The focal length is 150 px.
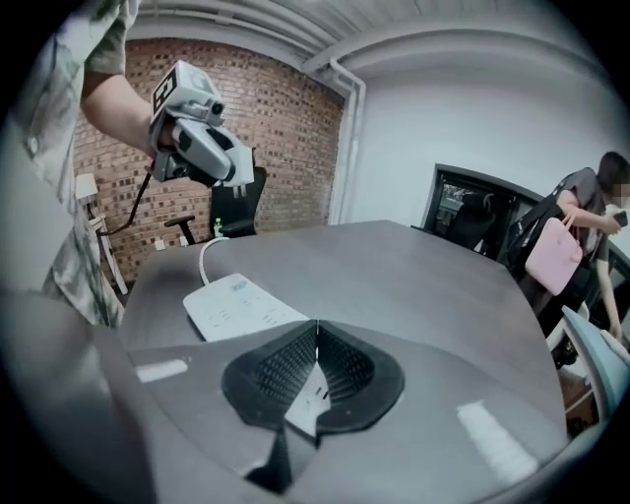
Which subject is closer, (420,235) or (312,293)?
(312,293)

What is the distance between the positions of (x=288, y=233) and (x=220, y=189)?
76.7 cm

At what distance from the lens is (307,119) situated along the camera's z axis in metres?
1.41

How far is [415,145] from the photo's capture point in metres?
1.15

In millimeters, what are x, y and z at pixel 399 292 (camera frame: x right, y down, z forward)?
(146, 77, 238)

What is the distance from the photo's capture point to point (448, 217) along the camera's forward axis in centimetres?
114.4

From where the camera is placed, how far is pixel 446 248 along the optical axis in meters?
0.54

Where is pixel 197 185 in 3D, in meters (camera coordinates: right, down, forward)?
(-1.045, -0.562, 1.042)

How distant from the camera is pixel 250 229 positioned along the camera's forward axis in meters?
0.96

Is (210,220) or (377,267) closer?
(377,267)

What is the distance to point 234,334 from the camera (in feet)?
0.40

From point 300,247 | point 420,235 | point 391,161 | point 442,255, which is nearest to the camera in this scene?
point 300,247

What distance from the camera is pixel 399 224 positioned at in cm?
86.1

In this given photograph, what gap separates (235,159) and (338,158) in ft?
7.09

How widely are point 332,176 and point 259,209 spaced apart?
1.14 m

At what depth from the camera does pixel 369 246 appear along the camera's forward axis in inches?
17.09

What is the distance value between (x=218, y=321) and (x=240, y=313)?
0.077 ft

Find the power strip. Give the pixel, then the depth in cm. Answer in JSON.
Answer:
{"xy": [236, 305], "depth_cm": 14.1}
